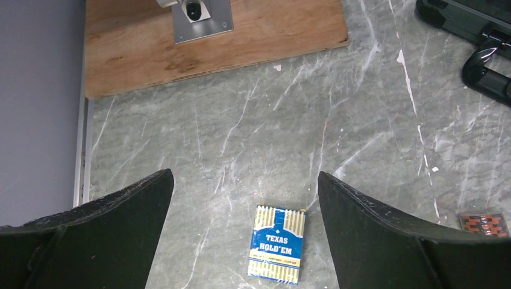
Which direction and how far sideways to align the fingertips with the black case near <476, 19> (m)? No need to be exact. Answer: right by 0.28
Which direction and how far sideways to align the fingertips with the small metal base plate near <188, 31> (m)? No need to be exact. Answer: left by 0.11
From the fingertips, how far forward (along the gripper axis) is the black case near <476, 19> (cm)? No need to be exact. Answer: 25
